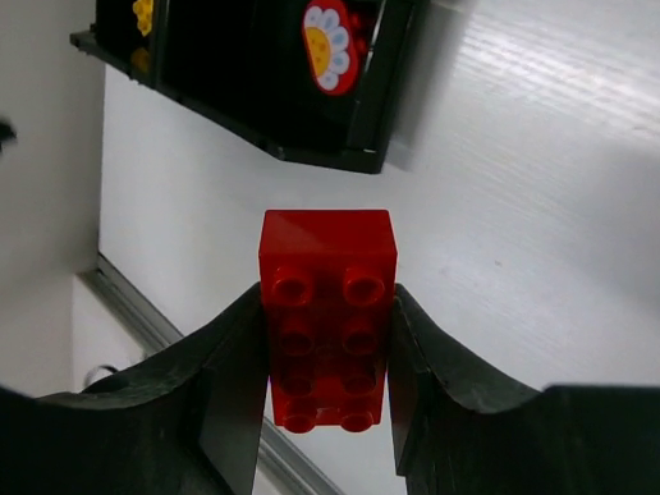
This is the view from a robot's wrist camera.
### Could you tell me how far apart the surface at (470, 393) and the surface at (31, 26) really are in cm? No need to be exact. Just the number.
65

### How far does the surface at (39, 345) lie from the point of view of this shot in cm? No need to be exact. Just the number.
78

### What's nearer the camera in this picture, the surface at (411, 379) or the surface at (624, 21)?
surface at (411, 379)

### checking depth order, the surface at (31, 26) or the surface at (470, 393) nearer the camera?
surface at (470, 393)

